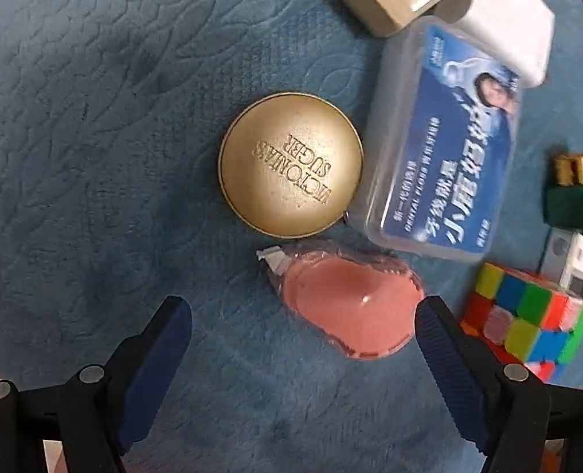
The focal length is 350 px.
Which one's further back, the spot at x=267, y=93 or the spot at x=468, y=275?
the spot at x=468, y=275
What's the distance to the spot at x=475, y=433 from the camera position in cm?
6.7 cm
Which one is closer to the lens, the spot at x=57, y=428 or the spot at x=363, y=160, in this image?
the spot at x=57, y=428
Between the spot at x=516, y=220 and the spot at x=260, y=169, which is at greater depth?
the spot at x=516, y=220
